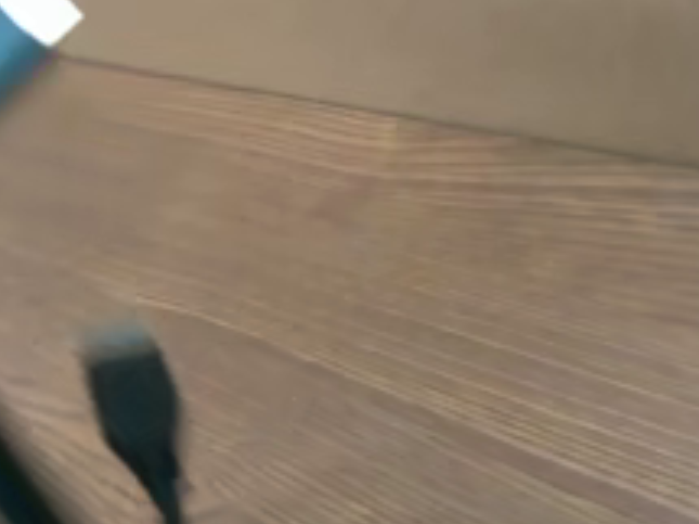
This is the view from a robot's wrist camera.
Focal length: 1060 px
The distance from the camera to the spot at (73, 405) comes out to sixty-seven centimetres.
The camera sees the spot at (30, 255) at a depth of eighty centimetres.
The distance from the spot at (105, 297) to the spot at (73, 405) is eight centimetres.
